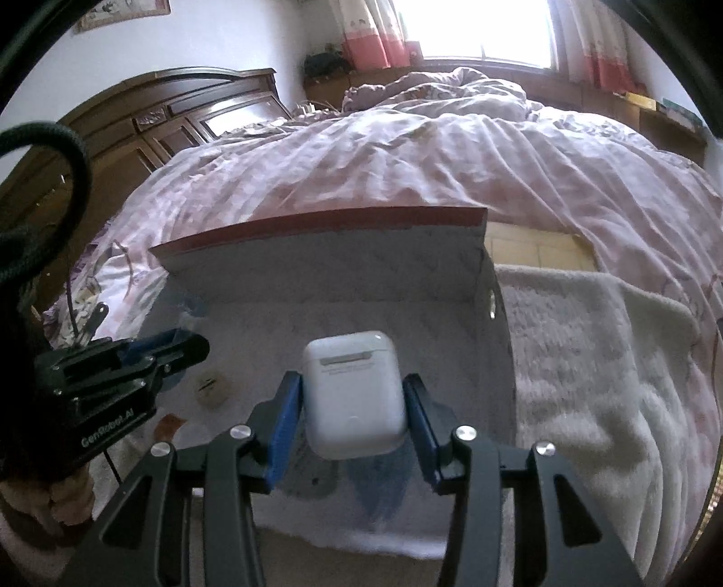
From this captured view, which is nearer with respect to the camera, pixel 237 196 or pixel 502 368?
pixel 502 368

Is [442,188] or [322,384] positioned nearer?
[322,384]

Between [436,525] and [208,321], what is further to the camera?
[208,321]

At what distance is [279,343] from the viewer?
0.712ft

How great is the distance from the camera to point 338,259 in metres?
0.184

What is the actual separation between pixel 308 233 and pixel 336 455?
12.7 centimetres

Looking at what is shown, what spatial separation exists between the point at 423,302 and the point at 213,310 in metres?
0.206

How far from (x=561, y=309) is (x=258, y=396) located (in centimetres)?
24.3

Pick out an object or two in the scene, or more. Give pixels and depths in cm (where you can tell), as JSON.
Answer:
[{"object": "white earbud case", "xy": [355, 393], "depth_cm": 10.5}, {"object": "white fleece blanket", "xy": [587, 361]}, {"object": "round token", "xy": [209, 388], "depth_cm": 19.3}, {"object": "dark wooden headboard", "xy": [180, 113], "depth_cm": 87.1}]

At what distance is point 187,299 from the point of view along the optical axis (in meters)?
0.257

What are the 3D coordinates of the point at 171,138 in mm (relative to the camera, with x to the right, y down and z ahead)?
(-748, -715, 817)

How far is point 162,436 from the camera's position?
0.144 meters

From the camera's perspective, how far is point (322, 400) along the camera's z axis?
0.344 ft

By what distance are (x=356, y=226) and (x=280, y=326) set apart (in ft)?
0.374

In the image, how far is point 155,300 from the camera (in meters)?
0.220

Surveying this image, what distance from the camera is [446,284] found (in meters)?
0.182

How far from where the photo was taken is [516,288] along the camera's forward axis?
0.192 metres

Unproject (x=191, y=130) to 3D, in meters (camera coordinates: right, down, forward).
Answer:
(-0.706, -0.795, 0.896)
